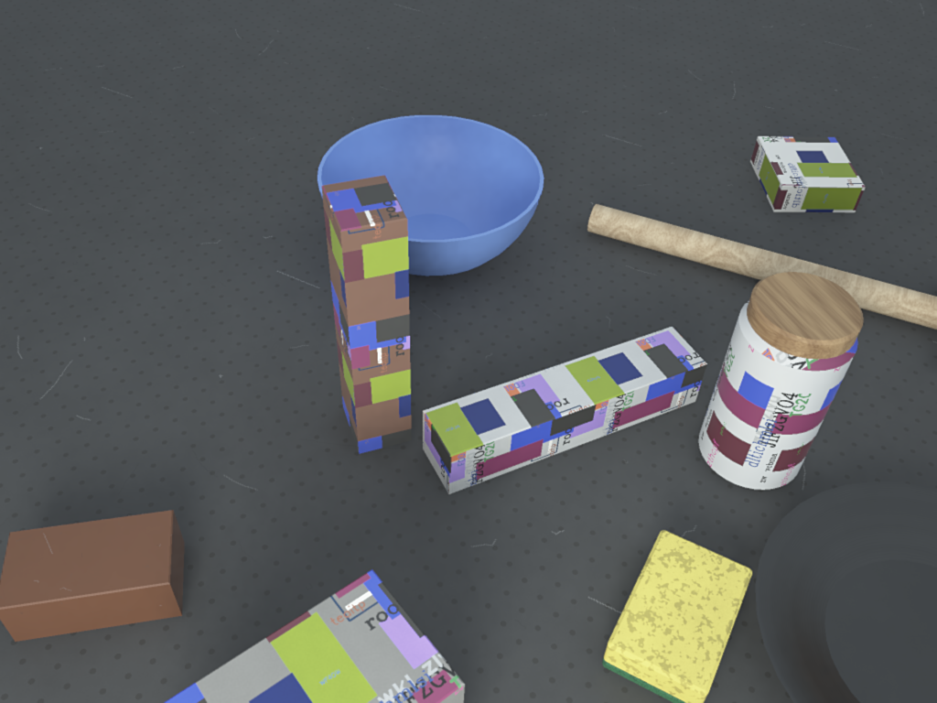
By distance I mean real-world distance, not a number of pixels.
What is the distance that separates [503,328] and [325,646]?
0.349m

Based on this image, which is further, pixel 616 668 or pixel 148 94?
pixel 148 94

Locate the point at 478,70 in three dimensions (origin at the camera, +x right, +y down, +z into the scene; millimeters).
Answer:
(11, -319, 1005)

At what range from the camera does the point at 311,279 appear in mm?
736

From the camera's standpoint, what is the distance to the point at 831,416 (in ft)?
2.122

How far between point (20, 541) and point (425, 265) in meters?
0.335

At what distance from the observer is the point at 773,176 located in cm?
82.7

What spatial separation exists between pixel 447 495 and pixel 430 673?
19.6cm

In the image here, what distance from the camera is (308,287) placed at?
0.729 meters

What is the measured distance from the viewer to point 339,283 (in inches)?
20.54

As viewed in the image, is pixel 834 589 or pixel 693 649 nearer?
pixel 693 649

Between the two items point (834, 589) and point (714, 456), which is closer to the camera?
point (834, 589)

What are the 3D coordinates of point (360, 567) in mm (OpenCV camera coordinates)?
(-67, 133, 545)

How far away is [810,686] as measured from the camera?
1.585ft

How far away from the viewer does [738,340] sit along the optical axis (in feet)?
1.763

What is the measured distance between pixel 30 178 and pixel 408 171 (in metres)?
0.353

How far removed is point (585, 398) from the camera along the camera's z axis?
0.596 meters
